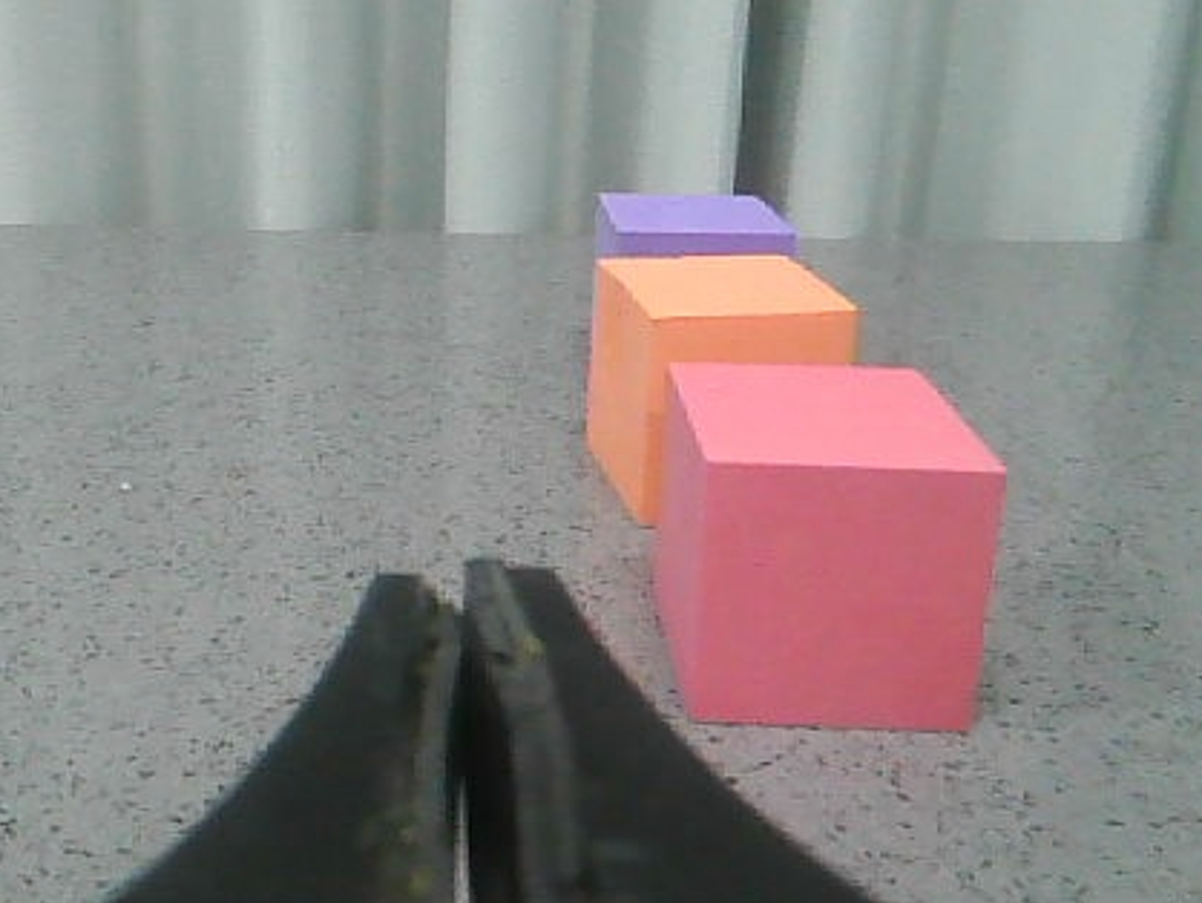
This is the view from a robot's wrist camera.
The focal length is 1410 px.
Of the red-pink cube near (835, 496) and the orange cube near (757, 309), the lower depth value goes to the red-pink cube.
Width-wise, the red-pink cube near (835, 496) comes in at 72 millimeters.
The purple cube near (636, 222) sits 484 millimeters from the camera.
